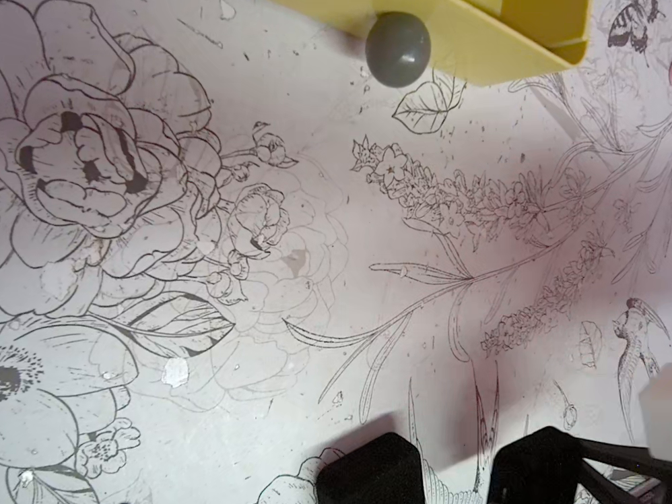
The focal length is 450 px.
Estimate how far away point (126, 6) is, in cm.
17.0
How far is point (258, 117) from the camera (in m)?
0.202
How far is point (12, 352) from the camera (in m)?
0.164
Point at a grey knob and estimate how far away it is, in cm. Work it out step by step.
Position in the image: (399, 46)
Edge pixels: (365, 50), (430, 50)
Span in the image = 430 - 365 = 65 px
Physical span ≈ 2.7 cm
Depth = focal length · physical span / span in the image = 450 · 2.7 / 65 = 18.7 cm
